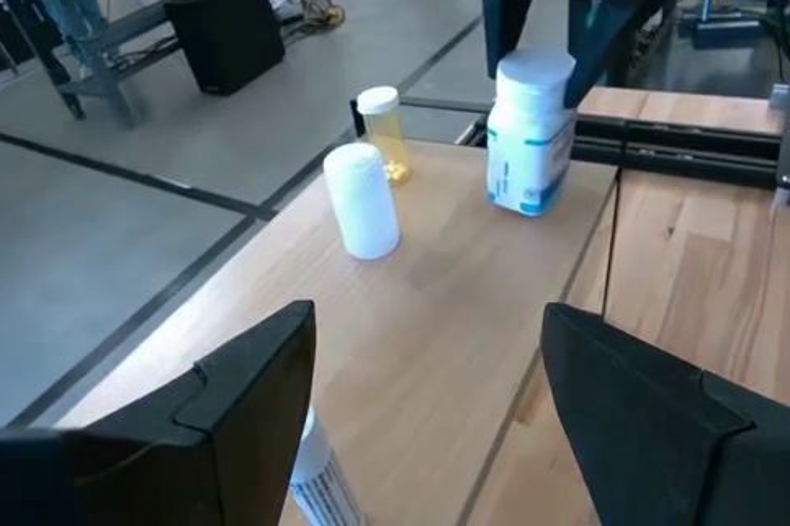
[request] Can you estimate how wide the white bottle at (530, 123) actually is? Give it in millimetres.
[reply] 46
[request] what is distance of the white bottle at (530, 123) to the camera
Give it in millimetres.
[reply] 263
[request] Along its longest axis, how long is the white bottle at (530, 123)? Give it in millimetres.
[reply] 89
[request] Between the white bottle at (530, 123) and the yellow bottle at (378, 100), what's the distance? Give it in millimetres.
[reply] 110
